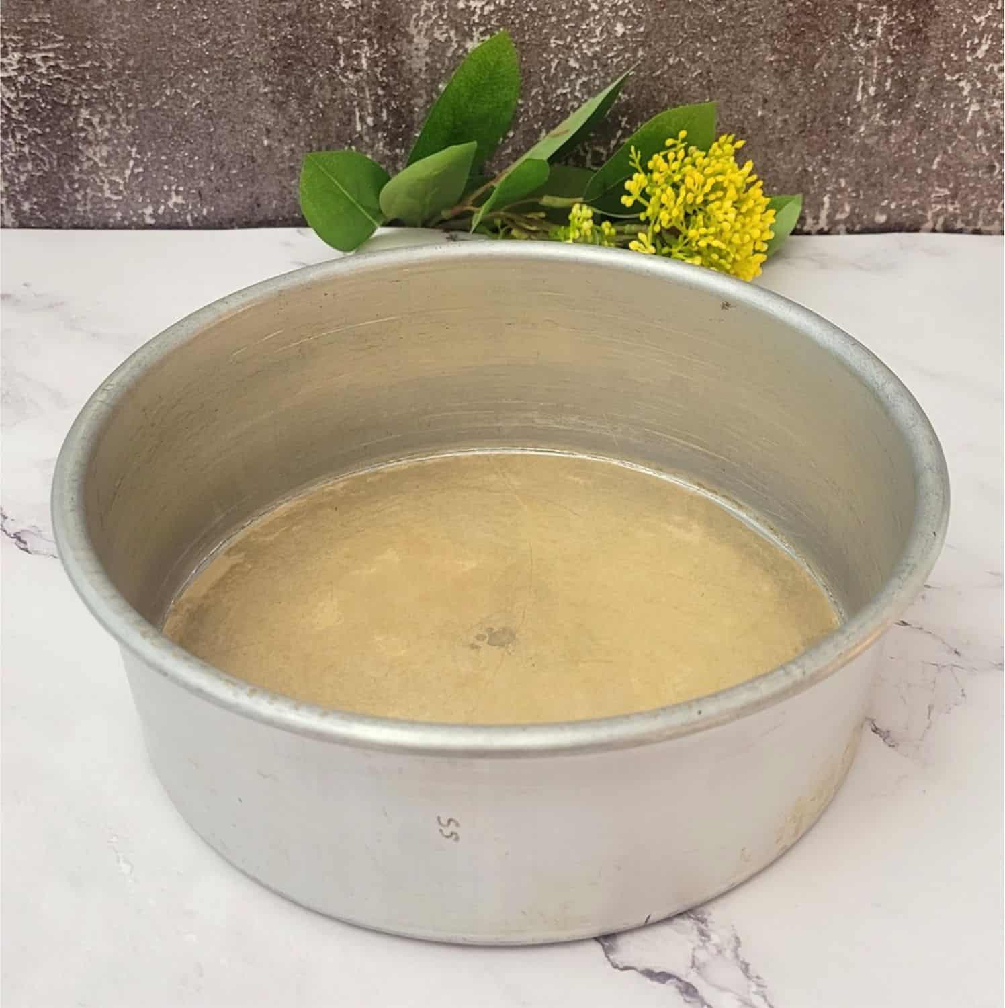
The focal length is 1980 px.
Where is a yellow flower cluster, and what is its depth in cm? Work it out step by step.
Location: (702, 207)
Opposite edges: (633, 158), (764, 251)
Apparent span = sqrt((764 - 633)**2 + (251 - 158)**2) = 161 px
True span ~ 5.6 cm
Distance = focal length * true span / apparent span = 1980 * 5.6 / 161 = 68.9 cm
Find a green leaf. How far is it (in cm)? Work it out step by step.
Location: (549, 149)
Opposite edges: (471, 226), (630, 72)
Apparent span = sqrt((630 - 471)**2 + (226 - 72)**2) = 221 px
True span ~ 7.9 cm
Distance = focal length * true span / apparent span = 1980 * 7.9 / 221 = 70.8 cm
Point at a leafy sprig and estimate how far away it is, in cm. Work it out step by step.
Location: (510, 189)
Opposite edges: (300, 181), (801, 197)
Apparent span = sqrt((801 - 300)**2 + (197 - 181)**2) = 501 px
True span ~ 18.0 cm
Distance = focal length * true span / apparent span = 1980 * 18.0 / 501 = 71.1 cm
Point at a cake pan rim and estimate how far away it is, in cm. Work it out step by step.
Location: (505, 738)
Opposite edges: (58, 544), (946, 514)
Apparent span = sqrt((946 - 58)**2 + (544 - 514)**2) = 889 px
True span ~ 22.7 cm
Distance = focal length * true span / apparent span = 1980 * 22.7 / 889 = 50.6 cm
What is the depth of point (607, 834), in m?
0.498
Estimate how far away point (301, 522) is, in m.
0.660
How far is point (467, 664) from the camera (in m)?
0.600
